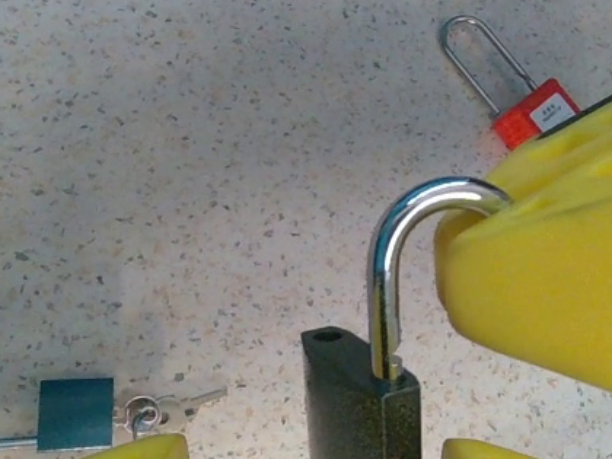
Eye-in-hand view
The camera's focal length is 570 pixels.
What's the depth to the spot at [417, 6]? Round it. Spell it out. Thirty-two centimetres
How far is the red padlock located at [525, 114] from where the picture was taken? Round it. Spell it out. Twenty-nine centimetres
Tell me how far into the scene the dark padlock located at [365, 436] sits, measured from the camera. Round it. Spell it out. Nine centimetres
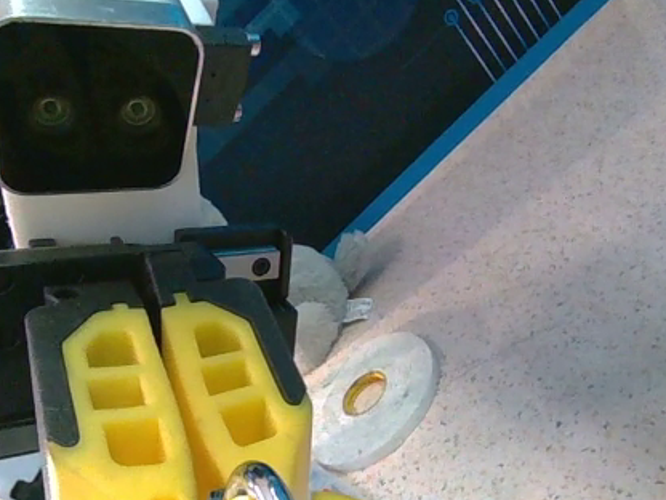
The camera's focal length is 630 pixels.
What's the depth to the spot at [63, 462]? Round it. Spell it out. Eleven centimetres
How far is the spot at [623, 300] from where the picture was taken? Round it. Spell it out. Forty centimetres
Tell me how far into the scene the spot at [108, 303] sits, measured from the camera. Round it. Spell it out. Fourteen centimetres
